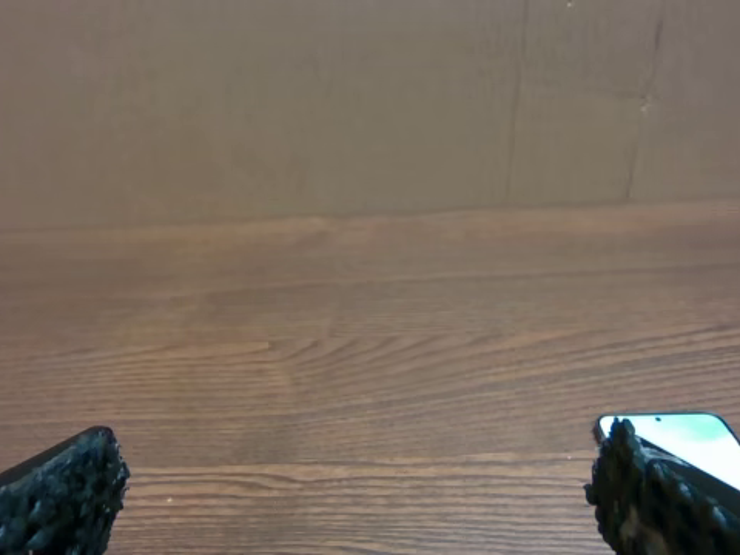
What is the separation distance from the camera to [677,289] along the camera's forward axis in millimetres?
441

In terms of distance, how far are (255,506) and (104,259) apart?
403mm

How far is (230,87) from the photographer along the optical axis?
56.5cm

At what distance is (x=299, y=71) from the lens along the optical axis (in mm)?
557

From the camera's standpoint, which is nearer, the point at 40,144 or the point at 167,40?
the point at 167,40

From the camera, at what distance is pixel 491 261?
0.506 meters

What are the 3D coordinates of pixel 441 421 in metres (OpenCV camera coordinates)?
(0.046, 0.093, 0.323)

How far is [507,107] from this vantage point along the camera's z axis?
0.569 meters

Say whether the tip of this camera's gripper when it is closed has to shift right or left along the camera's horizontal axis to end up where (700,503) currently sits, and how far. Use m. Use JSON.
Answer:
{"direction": "right", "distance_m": 0.048}

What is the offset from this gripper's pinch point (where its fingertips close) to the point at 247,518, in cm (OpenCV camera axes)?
(-6.5, 9.7, 17.5)

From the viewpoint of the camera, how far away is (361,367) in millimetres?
375

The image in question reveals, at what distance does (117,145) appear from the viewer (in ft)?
1.969

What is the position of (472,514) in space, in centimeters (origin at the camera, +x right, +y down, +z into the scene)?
(5.4, 12.6, 26.5)

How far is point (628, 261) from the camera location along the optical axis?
1.607ft

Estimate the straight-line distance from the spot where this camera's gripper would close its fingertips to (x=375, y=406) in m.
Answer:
0.249

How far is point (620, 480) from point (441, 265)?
41.3 cm

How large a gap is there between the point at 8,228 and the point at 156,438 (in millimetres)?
504

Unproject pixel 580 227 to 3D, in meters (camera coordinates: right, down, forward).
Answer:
(0.236, -0.056, 0.561)

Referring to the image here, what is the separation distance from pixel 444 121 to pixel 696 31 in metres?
0.277

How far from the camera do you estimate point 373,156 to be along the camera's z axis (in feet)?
1.963

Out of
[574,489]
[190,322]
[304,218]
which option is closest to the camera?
[574,489]

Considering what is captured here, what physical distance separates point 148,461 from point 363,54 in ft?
1.473

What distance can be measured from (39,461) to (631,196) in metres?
0.666

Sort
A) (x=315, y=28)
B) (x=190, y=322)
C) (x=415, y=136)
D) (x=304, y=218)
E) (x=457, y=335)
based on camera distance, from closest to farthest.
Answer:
(x=457, y=335)
(x=190, y=322)
(x=315, y=28)
(x=415, y=136)
(x=304, y=218)

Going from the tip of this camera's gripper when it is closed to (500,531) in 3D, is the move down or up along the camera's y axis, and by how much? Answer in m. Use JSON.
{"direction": "down", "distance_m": 0.096}

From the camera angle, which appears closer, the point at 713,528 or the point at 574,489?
the point at 713,528

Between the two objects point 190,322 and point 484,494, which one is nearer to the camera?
point 484,494
